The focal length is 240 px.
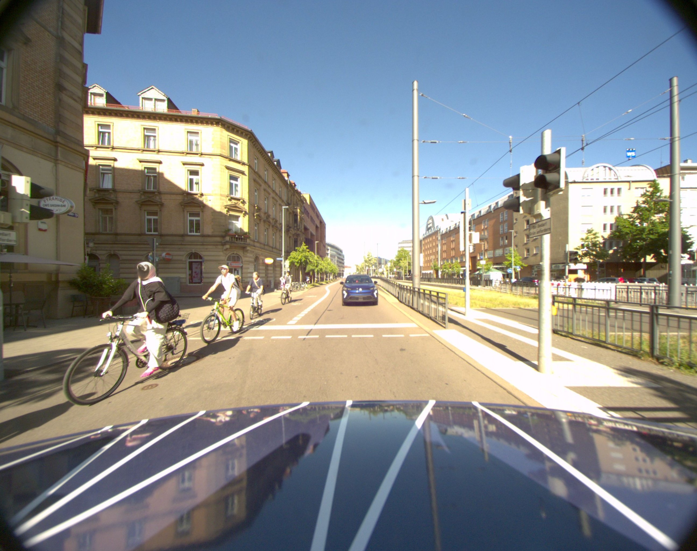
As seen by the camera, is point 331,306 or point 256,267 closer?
point 331,306

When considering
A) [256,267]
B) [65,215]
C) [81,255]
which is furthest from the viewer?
[256,267]

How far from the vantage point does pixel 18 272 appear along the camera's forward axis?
774cm

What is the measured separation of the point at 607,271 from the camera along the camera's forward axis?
129 feet

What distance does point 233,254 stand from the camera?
23576 mm

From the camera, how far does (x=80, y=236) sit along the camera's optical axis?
30.7 feet

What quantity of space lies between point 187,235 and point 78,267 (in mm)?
13865

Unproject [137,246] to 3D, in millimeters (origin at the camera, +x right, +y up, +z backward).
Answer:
(-18640, 2819, -21507)

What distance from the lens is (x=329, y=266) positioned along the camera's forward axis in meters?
63.8

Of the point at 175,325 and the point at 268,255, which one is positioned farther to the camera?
the point at 268,255

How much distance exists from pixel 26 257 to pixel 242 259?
16.3 meters

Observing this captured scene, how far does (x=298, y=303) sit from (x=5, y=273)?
10.5 m

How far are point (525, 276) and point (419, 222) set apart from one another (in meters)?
51.1

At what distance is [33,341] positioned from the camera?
6244mm

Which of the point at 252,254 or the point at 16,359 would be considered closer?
the point at 16,359

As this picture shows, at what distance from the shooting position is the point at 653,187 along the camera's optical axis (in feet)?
106

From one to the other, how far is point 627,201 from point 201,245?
58670 millimetres

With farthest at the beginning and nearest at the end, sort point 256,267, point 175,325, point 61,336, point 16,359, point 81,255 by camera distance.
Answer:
point 256,267, point 81,255, point 61,336, point 16,359, point 175,325

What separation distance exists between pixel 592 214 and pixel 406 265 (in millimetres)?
35682

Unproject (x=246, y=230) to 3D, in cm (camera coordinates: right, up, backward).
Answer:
(-1030, 467, -2431)

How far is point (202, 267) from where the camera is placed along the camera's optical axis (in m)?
22.3

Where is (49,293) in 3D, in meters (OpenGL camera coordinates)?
(-10.44, -0.54, -8.50)

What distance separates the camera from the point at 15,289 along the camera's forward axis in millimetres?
7682
